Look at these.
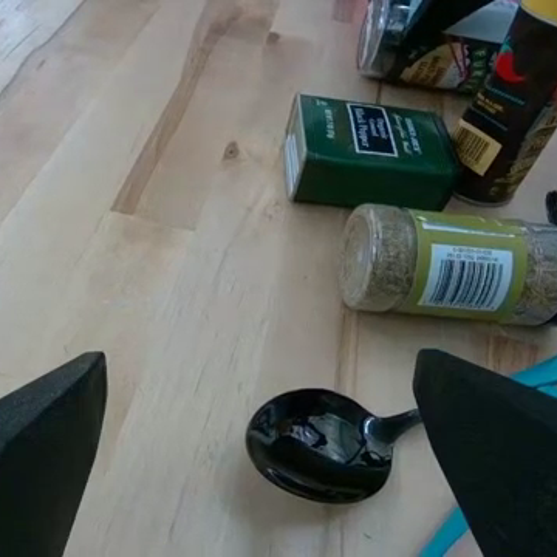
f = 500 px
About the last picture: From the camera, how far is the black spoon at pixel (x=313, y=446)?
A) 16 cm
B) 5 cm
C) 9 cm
A)
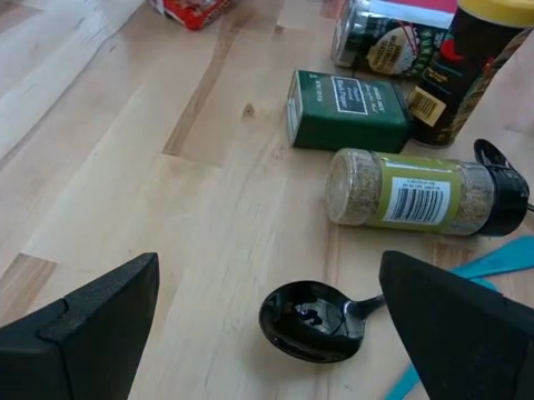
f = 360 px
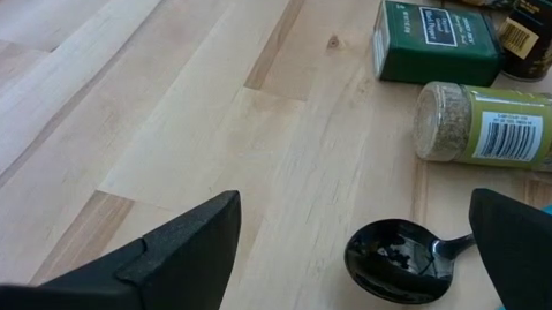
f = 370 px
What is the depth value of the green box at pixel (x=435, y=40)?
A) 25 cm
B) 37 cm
A)
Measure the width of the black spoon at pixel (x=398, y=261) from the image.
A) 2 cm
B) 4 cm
B)
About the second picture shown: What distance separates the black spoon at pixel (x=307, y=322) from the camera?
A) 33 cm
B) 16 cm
B)
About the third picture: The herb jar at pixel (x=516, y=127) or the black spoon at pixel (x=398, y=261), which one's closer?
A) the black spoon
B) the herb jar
A)
